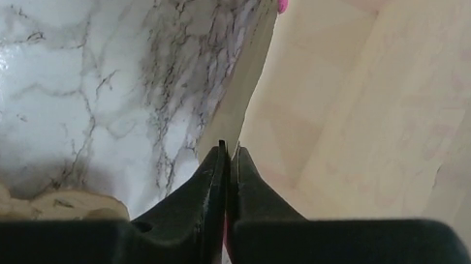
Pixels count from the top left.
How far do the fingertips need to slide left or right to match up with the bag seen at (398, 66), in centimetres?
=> 12.5 to the right
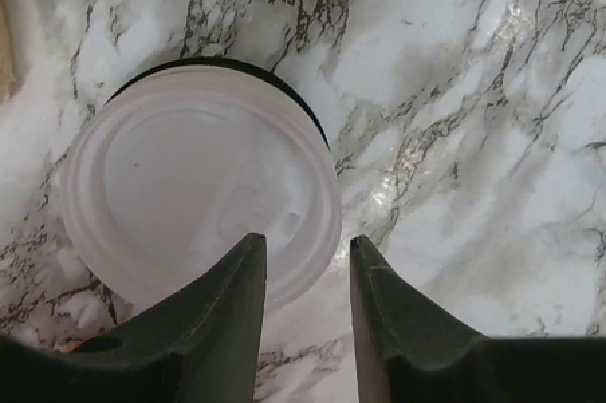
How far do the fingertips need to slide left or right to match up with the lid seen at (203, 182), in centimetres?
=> 3.6 to the left
